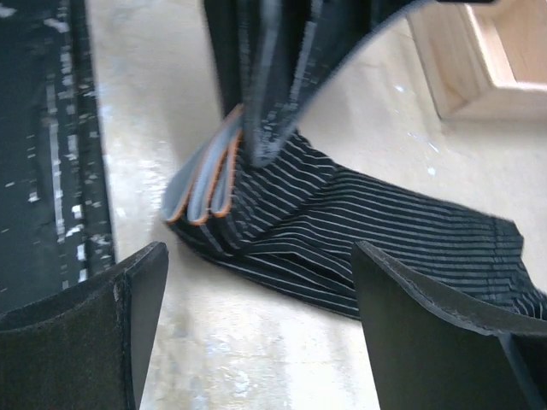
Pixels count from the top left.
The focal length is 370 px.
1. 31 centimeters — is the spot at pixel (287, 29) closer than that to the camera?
yes
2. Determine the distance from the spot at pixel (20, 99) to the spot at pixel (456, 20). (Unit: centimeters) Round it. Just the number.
30
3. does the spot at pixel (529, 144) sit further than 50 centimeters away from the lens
no
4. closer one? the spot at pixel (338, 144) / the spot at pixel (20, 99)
spot at pixel (20, 99)
